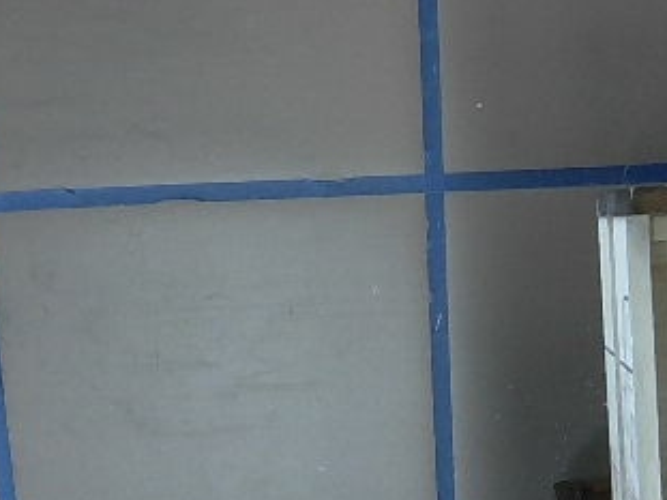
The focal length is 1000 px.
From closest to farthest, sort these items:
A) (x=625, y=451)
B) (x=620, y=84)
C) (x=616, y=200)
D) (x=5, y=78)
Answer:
(x=616, y=200) < (x=625, y=451) < (x=620, y=84) < (x=5, y=78)

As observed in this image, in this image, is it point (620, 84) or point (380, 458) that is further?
point (380, 458)

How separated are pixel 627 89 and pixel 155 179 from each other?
24.6 cm

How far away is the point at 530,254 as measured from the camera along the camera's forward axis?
0.515m

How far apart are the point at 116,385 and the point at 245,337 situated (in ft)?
0.243

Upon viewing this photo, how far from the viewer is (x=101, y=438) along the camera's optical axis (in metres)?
0.552

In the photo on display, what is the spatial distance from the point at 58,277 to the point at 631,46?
1.048 ft

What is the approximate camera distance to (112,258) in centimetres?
53.9

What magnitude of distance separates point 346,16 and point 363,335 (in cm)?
16.4

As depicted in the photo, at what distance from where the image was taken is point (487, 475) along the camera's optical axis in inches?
20.94

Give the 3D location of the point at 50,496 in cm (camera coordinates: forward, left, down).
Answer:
(55.9, 15.3, 13.4)

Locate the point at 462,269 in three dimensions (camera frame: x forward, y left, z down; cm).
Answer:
(52.0, -6.7, 1.0)

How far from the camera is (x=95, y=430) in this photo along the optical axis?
55.2 cm

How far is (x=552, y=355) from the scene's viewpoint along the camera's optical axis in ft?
1.707

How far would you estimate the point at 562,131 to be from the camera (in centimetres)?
50.6

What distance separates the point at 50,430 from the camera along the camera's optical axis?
55.4cm

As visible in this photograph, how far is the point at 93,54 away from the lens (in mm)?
526

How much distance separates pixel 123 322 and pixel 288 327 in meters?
0.087

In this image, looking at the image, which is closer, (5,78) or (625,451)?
(625,451)

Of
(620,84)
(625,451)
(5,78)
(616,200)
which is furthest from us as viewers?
(5,78)

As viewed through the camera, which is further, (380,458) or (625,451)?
(380,458)

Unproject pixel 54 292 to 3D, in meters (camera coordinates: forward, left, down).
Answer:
(0.544, 0.146, 0.023)

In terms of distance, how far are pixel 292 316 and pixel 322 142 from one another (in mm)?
92
